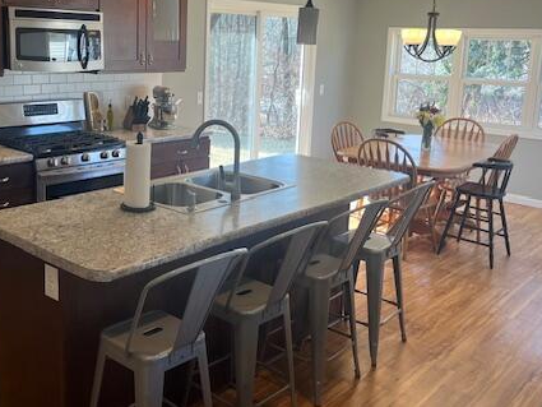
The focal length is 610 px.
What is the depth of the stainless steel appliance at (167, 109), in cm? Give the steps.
Edge pixels: (163, 85), (163, 129)
Real size ~ 37.2 cm
Size in pixels = 129 - 85 = 44 px
Depth = focal length * real size / size in pixels = 610 * 37.2 / 44 = 515.7 cm
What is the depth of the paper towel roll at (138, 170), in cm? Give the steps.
Edge pixels: (137, 139), (136, 210)
Real size ~ 30.3 cm
Size in pixels = sqrt((137 - 136)**2 + (210 - 139)**2) = 71 px
Depth = focal length * real size / size in pixels = 610 * 30.3 / 71 = 260.3 cm
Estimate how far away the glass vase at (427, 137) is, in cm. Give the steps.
Edge pixels: (428, 122), (426, 149)
Real size ~ 24.3 cm
Size in pixels = sqrt((428 - 426)**2 + (149 - 122)**2) = 27 px
Depth = focal length * real size / size in pixels = 610 * 24.3 / 27 = 549.0 cm
